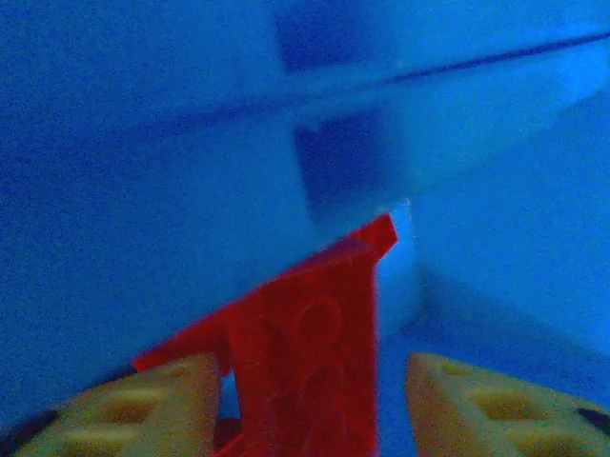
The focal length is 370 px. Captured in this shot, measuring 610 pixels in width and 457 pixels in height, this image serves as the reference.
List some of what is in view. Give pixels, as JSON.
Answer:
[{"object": "tilted red lego", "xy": [305, 362]}]

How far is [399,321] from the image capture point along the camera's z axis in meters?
0.220

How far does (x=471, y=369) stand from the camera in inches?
3.07

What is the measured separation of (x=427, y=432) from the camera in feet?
0.256

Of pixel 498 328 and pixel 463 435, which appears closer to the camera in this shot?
pixel 463 435

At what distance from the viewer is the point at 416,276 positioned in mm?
226

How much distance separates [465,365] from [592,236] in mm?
112

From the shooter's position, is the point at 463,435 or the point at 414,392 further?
the point at 414,392

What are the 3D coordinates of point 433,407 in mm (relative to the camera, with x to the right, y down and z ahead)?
(26, 35, 75)

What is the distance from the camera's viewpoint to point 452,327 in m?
0.212

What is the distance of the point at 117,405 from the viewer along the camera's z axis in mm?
71

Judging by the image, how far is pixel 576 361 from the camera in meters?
0.169

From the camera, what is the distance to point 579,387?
15.8cm

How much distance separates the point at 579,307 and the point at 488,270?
0.137ft

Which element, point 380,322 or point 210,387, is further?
point 380,322

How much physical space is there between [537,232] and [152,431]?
171 millimetres

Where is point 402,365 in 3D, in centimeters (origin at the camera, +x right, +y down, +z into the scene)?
(5.0, 6.9, 19.2)

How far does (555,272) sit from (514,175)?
0.050 m
